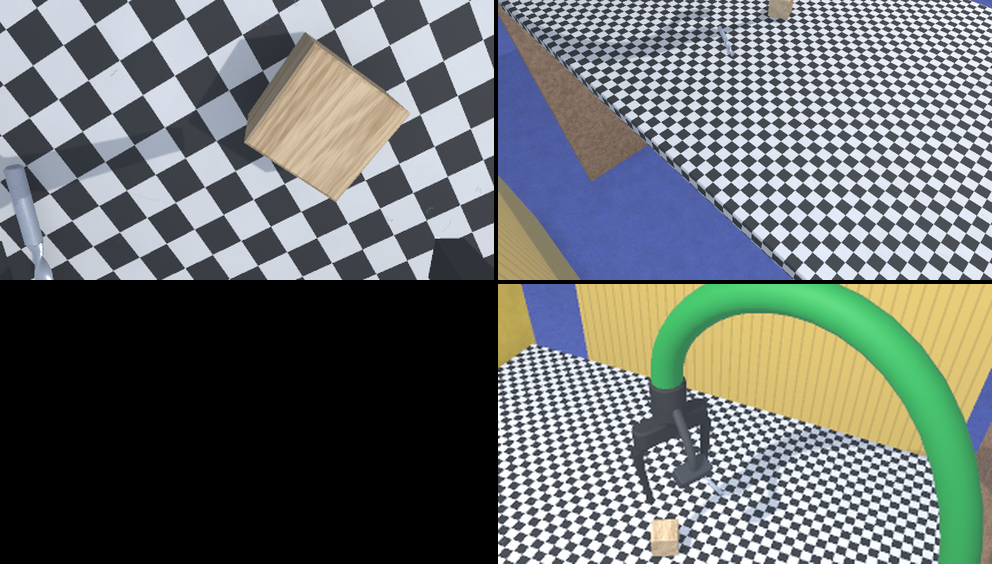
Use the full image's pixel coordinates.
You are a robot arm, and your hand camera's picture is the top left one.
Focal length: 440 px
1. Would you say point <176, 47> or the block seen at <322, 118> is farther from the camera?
Point <176, 47>
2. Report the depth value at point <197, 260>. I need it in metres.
About 0.249 metres
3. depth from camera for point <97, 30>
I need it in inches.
About 8.3 inches
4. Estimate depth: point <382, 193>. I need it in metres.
About 0.231 metres
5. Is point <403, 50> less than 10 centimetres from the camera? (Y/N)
N
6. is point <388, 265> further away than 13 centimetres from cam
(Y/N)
Y
